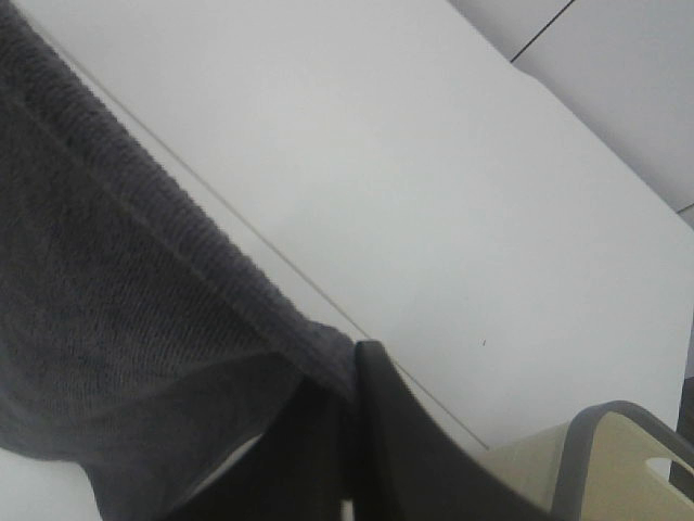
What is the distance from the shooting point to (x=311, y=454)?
0.246ft

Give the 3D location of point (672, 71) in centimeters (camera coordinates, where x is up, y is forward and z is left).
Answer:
(20.7, 66.5, -39.5)

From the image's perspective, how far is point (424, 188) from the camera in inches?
24.29

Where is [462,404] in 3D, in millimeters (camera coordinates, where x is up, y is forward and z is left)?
(-156, 522, -110)

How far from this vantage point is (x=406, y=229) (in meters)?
0.580

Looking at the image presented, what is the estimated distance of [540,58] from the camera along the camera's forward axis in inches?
28.94

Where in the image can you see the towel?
(108, 305)

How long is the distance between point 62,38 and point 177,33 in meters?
0.106

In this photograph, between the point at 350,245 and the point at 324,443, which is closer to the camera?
the point at 324,443

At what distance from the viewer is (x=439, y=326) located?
54.9 centimetres

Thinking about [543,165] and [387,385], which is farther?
[543,165]

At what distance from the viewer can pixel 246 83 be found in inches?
22.02

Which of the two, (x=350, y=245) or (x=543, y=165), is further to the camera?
(x=543, y=165)

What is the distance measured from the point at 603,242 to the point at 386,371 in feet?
2.336

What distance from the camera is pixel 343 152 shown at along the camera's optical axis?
1.908 ft

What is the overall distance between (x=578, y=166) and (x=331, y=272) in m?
0.450

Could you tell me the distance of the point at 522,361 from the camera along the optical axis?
576mm

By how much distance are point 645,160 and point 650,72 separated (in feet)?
0.418
